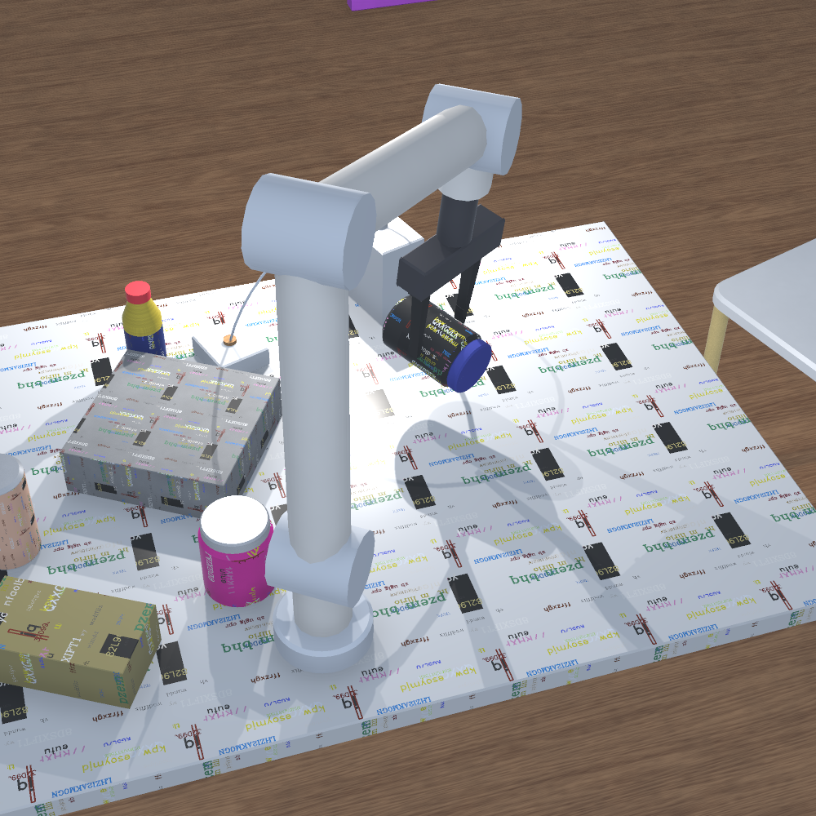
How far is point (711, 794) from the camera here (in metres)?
2.13

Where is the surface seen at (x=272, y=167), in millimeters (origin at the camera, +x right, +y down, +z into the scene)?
(-336, -593, 3429)

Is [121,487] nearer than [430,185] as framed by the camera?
No

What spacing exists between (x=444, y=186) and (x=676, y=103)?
2396 mm

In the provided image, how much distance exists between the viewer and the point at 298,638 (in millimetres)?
1418

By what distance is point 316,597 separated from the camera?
4.486 feet

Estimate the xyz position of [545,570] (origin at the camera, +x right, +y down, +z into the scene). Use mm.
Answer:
(152, 180, 1537)

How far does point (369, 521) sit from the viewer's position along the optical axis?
1.59m

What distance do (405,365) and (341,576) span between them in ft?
1.67

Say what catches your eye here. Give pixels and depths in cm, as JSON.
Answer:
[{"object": "box", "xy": [75, 641], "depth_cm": 138.2}]

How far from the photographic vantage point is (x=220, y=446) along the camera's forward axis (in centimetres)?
158.7

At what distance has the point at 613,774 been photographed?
2.15 m

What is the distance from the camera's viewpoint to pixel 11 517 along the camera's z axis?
1476 millimetres

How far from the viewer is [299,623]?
142.2 cm

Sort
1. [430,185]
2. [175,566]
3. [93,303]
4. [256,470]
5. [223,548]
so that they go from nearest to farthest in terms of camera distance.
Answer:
[430,185], [223,548], [175,566], [256,470], [93,303]

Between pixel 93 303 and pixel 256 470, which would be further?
pixel 93 303

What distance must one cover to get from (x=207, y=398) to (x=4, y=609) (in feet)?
1.20

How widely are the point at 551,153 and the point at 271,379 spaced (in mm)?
1990
